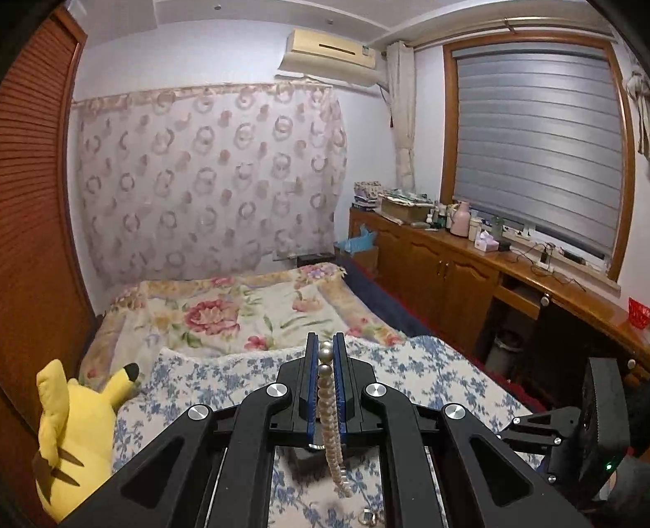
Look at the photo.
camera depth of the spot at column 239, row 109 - 1.66 m.
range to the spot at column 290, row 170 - 2.02 m.
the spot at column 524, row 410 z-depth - 0.31 m.
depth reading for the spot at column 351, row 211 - 2.39 m.
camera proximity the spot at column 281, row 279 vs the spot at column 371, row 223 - The spot at column 281, row 279.
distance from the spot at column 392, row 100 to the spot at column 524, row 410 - 2.43 m.
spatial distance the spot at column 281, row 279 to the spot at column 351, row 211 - 1.24 m.
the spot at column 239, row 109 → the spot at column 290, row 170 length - 0.69 m.
